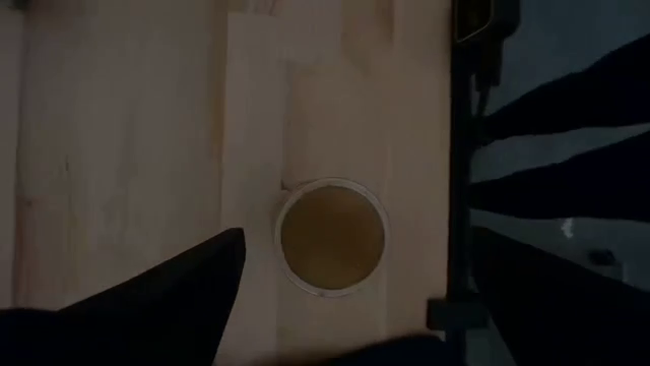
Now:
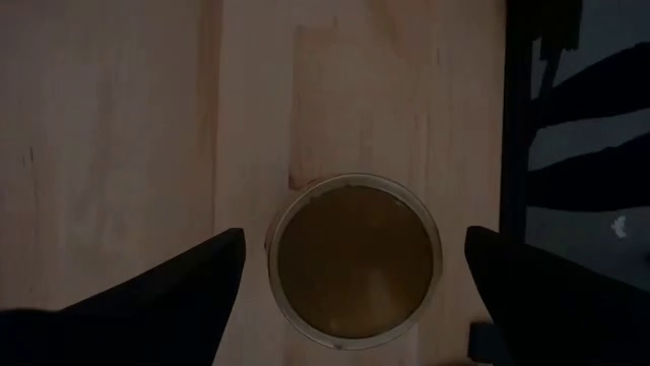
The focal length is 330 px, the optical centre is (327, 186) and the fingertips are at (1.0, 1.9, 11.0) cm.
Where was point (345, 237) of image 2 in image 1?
[326, 221]
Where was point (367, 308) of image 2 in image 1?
[339, 270]
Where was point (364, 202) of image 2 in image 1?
[339, 197]
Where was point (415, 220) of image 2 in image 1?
[373, 209]
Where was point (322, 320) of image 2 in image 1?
[310, 276]
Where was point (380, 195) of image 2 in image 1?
[349, 192]
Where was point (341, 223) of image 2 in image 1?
[324, 211]
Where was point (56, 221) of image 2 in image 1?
[85, 220]
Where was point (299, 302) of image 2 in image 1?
[294, 263]
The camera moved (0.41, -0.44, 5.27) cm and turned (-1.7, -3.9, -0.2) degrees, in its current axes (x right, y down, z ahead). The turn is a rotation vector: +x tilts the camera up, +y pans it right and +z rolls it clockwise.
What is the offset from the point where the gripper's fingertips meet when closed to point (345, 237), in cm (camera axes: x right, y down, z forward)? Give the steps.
Same point in image 1: (326, 221)
Lens distortion: small
Corrected for the turn = (326, 221) rotated by (1.7, 3.9, 0.2) degrees = (348, 211)
Shift in y = 211 - 237 = -26 px
Pixels from centre = 211 - 186 = 25 px
Depth = (focal length × move down - pixels from centre × move ahead) / shift = (330 × (-0.44) - 25 × 5.27) / (-26) = (-145.2 - 131.75) / (-26) = -276.95 / (-26) = 10.7 cm
Right of the camera = (x - centre x) × depth / focal length = (345 - 327) × 10.7 / 330 = 0.6 cm
Down from the camera = (y - centre y) × depth / focal length = (237 - 186) × 10.7 / 330 = 1.7 cm
From the fingertips = (right, down, depth) - fingertips = (0.6, 1.7, 10.7) - (1.0, 1.9, 11.0) = (-0.4, -0.2, -0.3) cm
If I closed now, would that point be between the fingertips? yes
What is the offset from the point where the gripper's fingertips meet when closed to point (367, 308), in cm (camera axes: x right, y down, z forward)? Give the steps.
Same point in image 1: (339, 270)
Lens distortion: small
Corrected for the turn = (339, 270) rotated by (1.7, 3.9, 0.2) degrees = (361, 260)
Shift in y = 260 - 308 = -48 px
Pixels from centre = 260 - 186 = 74 px
Depth = (focal length × move down - pixels from centre × move ahead) / shift = (330 × (-0.44) - 74 × 5.27) / (-48) = (-145.2 - 389.98) / (-48) = -535.18 / (-48) = 11.1 cm
Right of the camera = (x - centre x) × depth / focal length = (367 - 327) × 11.1 / 330 = 1.3 cm
Down from the camera = (y - centre y) × depth / focal length = (308 - 186) × 11.1 / 330 = 4.1 cm
From the fingertips = (right, down, depth) - fingertips = (1.3, 4.1, 11.1) - (1.0, 1.9, 11.0) = (0.3, 2.2, 0.1) cm
If I closed now, would that point be between the fingertips? no
